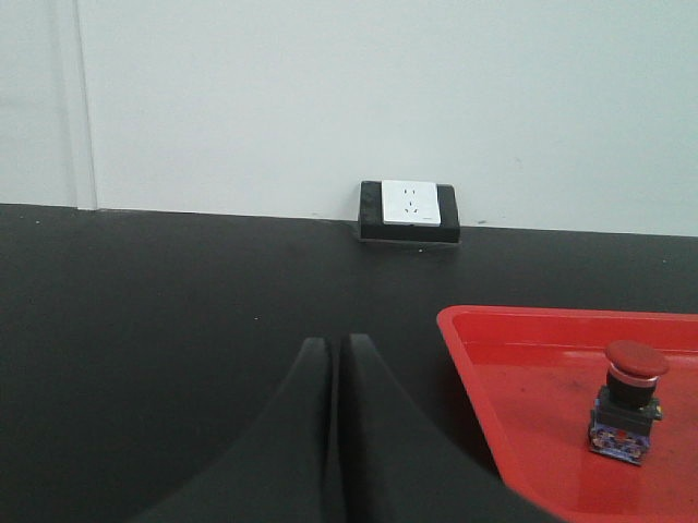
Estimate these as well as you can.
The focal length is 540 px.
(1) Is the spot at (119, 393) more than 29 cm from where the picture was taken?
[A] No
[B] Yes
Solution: [B] Yes
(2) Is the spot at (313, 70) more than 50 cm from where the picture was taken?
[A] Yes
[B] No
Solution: [A] Yes
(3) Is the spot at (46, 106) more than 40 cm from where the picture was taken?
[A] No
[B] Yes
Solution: [B] Yes
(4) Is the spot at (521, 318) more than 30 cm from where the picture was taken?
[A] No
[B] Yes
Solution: [B] Yes
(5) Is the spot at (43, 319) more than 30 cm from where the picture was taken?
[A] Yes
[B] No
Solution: [A] Yes
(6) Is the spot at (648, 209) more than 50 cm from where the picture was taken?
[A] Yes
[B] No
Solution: [A] Yes
